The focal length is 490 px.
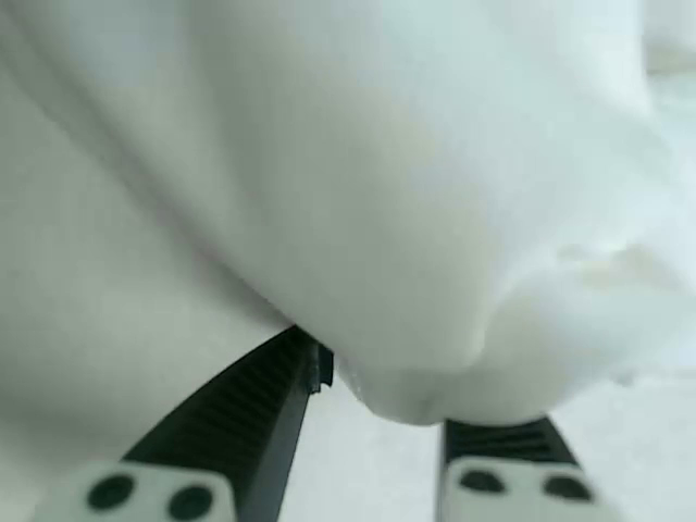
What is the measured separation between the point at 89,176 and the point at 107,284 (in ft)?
0.090

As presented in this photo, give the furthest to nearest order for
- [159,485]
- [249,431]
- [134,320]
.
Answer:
[134,320], [249,431], [159,485]

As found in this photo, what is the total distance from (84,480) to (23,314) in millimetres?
64

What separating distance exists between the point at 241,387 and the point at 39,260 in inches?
2.39

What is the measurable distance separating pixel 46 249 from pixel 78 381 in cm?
4.0

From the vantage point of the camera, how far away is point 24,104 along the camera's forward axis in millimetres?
116

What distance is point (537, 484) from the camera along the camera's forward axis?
8.7 cm

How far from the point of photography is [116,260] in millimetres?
125

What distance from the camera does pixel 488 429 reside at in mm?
106

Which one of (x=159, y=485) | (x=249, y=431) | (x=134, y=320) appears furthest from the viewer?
(x=134, y=320)

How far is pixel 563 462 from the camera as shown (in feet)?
0.310

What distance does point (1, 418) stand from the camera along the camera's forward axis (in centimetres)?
14.3

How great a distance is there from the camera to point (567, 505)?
0.083 meters

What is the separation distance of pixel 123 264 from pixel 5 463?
82mm

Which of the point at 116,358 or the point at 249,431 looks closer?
the point at 249,431

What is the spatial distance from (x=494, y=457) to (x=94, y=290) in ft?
0.344

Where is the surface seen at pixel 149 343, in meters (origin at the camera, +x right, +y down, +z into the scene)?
(-0.057, 0.022, 0.134)

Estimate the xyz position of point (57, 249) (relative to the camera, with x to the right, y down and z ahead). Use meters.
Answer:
(-0.076, -0.003, 0.123)

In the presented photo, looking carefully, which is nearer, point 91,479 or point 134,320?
point 91,479

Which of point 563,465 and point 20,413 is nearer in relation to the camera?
point 563,465

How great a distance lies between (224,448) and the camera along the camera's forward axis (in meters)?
0.101

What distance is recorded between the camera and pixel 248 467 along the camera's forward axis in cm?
9.7

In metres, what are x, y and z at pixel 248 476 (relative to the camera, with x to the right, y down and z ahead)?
(-0.021, 0.041, 0.095)
